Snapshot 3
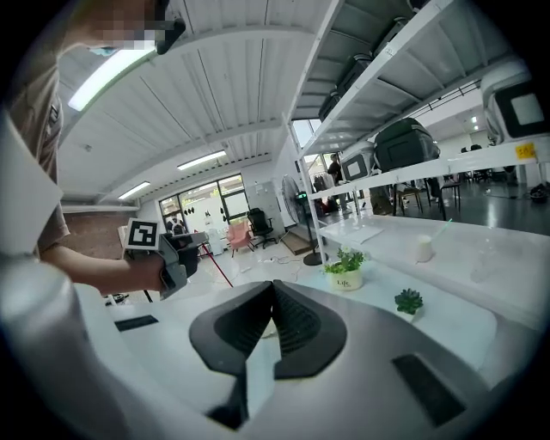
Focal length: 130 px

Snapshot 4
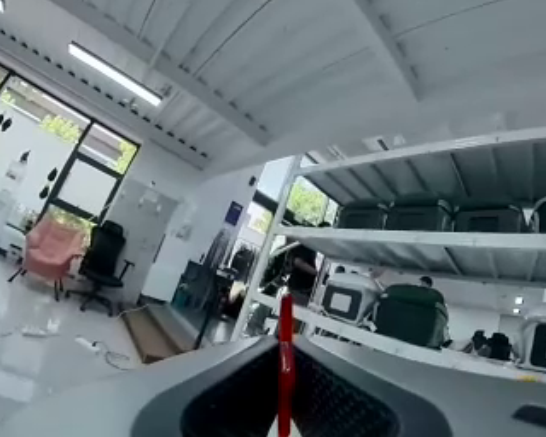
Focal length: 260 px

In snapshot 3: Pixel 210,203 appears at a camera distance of 4.1 metres.
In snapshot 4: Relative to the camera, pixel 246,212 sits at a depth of 5.2 metres.
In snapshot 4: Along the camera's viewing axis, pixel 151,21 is 1.9 metres out.
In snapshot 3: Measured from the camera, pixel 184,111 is 1.4 metres away.
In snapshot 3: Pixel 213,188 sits 4.1 metres from the camera.
